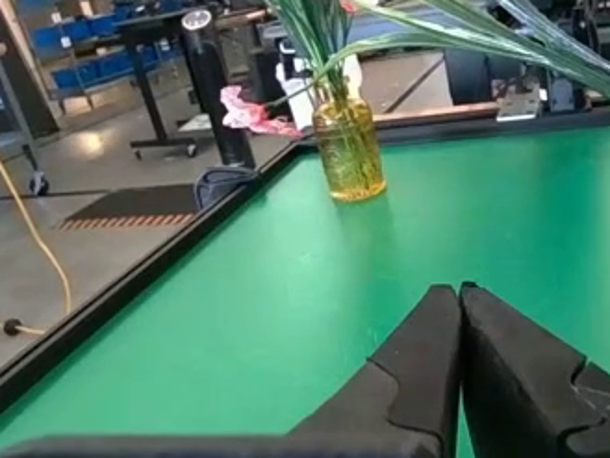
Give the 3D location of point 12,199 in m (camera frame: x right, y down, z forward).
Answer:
(-1.926, -0.205, 4.369)

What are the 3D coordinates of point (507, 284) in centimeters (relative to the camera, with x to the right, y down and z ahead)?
(14.8, 4.1, 42.5)

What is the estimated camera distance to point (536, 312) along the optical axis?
38.5 centimetres

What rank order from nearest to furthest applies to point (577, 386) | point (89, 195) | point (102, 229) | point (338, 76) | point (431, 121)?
point (577, 386), point (338, 76), point (431, 121), point (102, 229), point (89, 195)

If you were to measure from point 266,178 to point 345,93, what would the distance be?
199 millimetres

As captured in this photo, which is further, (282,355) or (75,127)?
(75,127)

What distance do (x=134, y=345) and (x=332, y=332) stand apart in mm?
161

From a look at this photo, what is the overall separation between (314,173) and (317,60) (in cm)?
19.5

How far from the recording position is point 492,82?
3.400 ft

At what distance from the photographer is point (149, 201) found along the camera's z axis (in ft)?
11.967

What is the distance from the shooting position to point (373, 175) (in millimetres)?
647

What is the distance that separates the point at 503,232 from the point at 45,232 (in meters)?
3.446

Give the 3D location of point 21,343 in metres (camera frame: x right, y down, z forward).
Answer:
(-1.049, 0.430, 2.476)

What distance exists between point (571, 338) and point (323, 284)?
8.28 inches

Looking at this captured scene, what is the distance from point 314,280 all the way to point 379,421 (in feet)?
1.479

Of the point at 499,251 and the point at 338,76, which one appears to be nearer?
the point at 499,251

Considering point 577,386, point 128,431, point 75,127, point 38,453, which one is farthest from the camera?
point 75,127

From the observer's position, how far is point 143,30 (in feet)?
13.920

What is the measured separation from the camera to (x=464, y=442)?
1.000 ft

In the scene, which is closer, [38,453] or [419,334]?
[38,453]

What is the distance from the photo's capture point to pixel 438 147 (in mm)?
746

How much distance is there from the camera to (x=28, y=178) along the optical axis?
14.836 ft

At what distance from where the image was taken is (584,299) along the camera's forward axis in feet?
1.253
